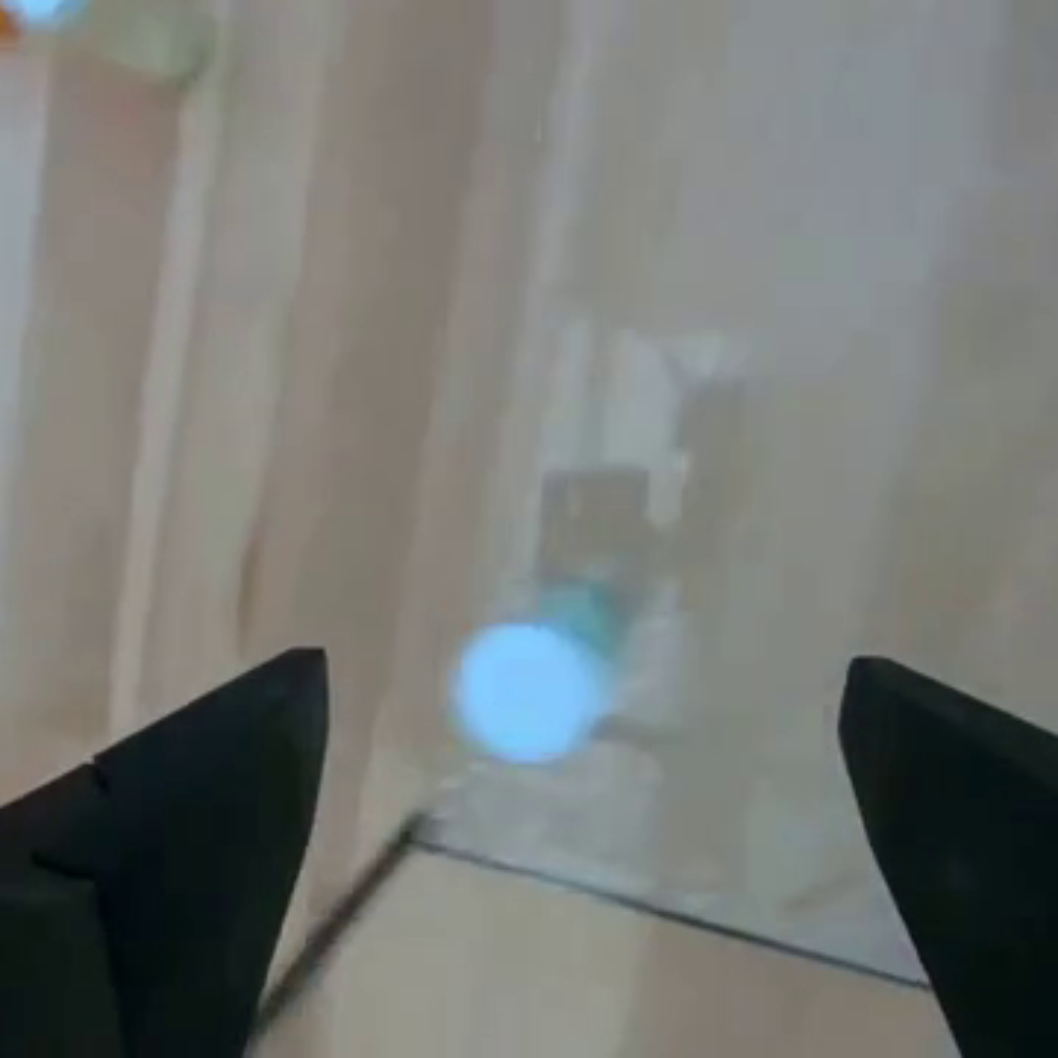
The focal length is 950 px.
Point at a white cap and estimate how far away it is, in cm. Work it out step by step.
Position in the image: (530, 674)
Edge pixels: (531, 624), (531, 762)
Span in pixels = 762 - 624 = 138 px
Physical span ≈ 2.6 cm
Depth = focal length · physical span / span in pixels = 950 · 2.6 / 138 = 17.9 cm
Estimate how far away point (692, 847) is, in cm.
23.5
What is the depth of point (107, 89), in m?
0.295
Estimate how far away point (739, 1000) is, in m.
0.284
